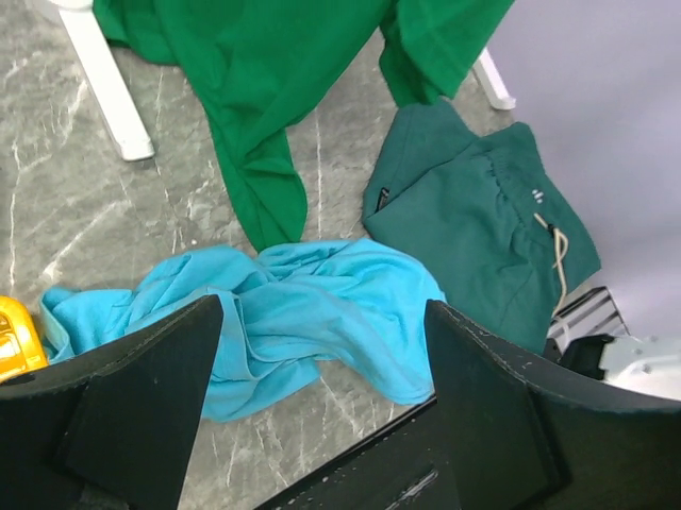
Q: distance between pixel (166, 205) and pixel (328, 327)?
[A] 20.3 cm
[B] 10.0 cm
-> [A]
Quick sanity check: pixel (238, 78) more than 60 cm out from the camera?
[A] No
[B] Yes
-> [A]
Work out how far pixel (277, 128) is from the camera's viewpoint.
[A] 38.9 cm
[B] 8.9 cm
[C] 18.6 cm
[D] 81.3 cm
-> [A]
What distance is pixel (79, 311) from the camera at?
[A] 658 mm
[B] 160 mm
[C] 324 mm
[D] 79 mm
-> [C]
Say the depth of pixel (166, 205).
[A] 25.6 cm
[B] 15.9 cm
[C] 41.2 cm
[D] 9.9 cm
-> [C]
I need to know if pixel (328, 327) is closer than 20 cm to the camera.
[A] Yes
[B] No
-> [B]
